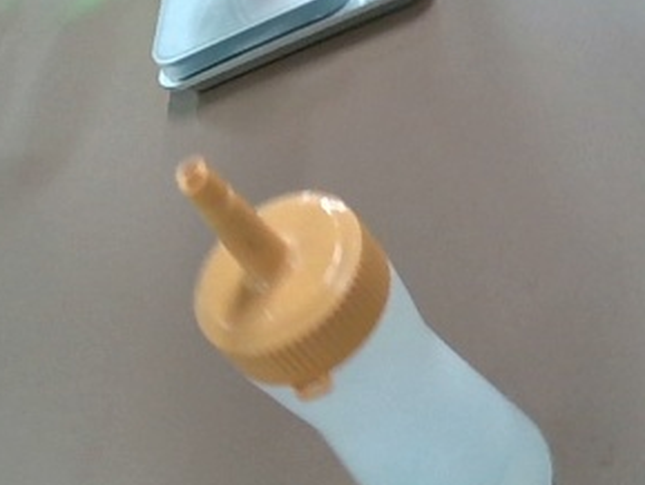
the sauce @ column 373, row 385–point column 193, row 432 distance ... 0.21 meters
the sauce @ column 373, row 385 camera depth ... 0.24 meters
depth at point column 280, row 213 ... 0.24 meters
camera depth of point column 331, row 115 ... 0.53 meters
lens-to-point column 431, row 244 distance ... 0.43 meters
farther from camera (point column 159, row 159 vs point column 94, row 48) ... point column 94, row 48
point column 193, row 432 observed depth ... 0.43 meters
